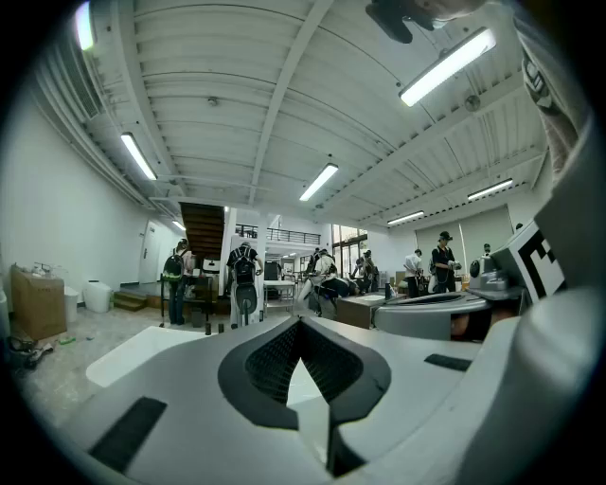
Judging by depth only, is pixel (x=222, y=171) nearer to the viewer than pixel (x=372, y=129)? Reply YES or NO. NO
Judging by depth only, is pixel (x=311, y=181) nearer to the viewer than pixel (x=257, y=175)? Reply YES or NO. NO
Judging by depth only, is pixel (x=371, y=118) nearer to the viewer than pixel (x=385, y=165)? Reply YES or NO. YES
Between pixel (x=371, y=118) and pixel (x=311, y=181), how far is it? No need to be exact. Around 1.6 m
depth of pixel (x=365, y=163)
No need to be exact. Around 2.2 m
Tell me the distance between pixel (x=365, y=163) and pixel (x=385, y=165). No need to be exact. Around 0.3 m
